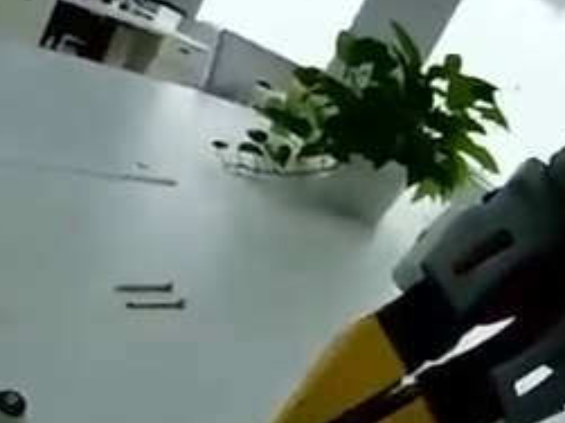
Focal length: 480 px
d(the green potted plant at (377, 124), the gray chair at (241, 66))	107 centimetres
